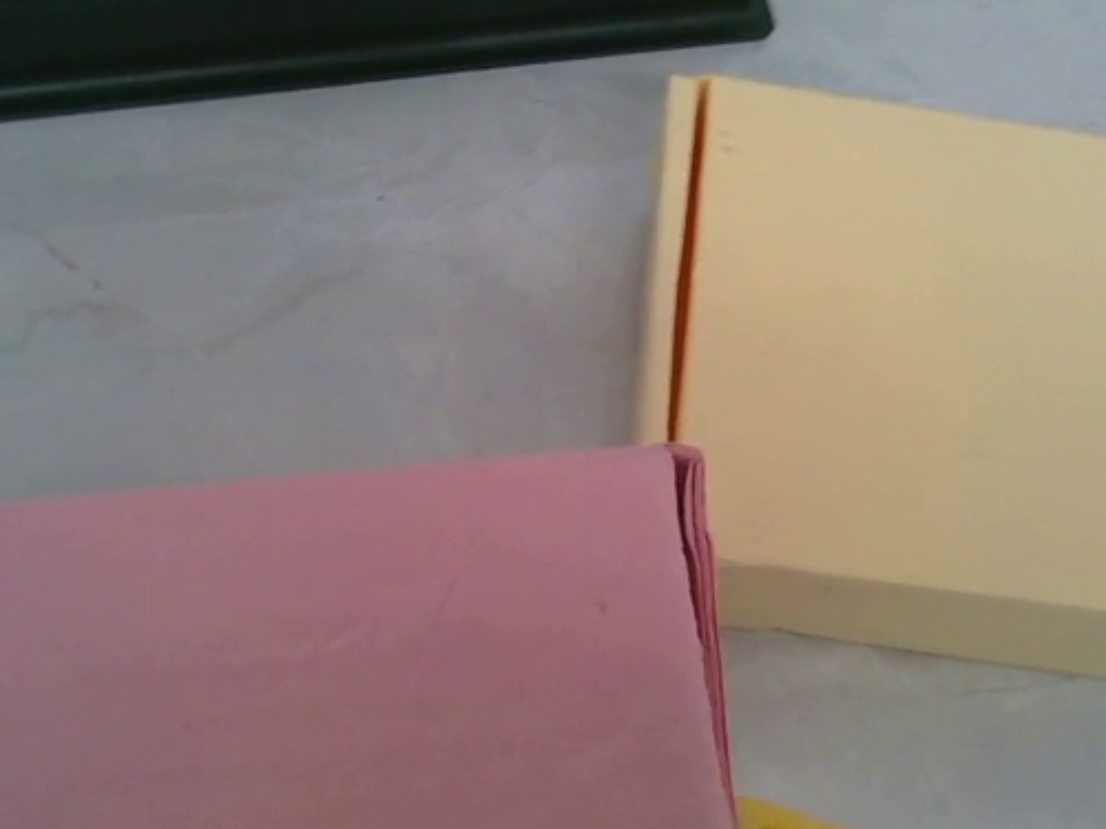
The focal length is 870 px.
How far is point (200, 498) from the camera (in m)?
0.08
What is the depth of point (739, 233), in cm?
16.6
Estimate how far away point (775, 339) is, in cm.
16.0
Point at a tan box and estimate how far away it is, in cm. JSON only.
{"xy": [965, 352], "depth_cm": 16.2}
